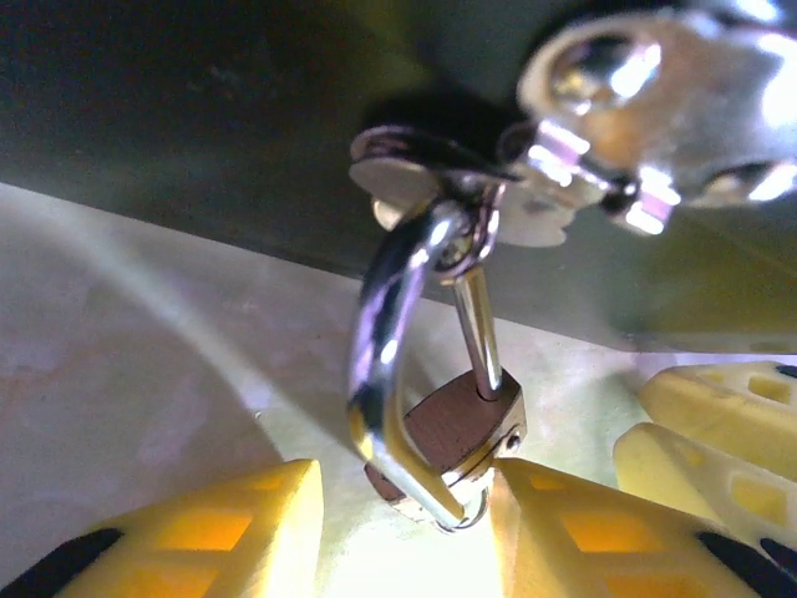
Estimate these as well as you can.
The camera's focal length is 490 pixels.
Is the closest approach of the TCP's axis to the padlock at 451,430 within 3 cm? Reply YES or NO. YES.
